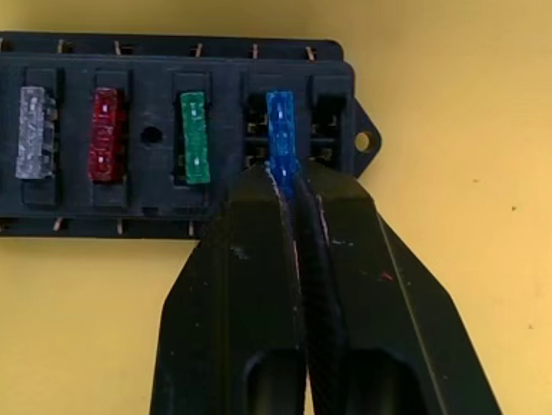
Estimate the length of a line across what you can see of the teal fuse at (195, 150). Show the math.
Actual size ≈ 1.9 cm
Edge pixels: (192, 91), (198, 183)
Apparent size = √((198 - 192)² + (183 - 91)²) = 92 px
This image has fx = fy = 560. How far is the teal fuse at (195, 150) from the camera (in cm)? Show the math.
Depth = focal length × actual size / apparent size = 560 × 1.9 / 92 = 11.6 cm
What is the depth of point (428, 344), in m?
0.06
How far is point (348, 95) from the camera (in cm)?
12.3
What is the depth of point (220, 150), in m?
0.12
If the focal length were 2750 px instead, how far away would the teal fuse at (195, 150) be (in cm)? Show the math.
Depth = focal length × actual size / apparent size = 2750 × 1.9 / 92 = 56.8 cm
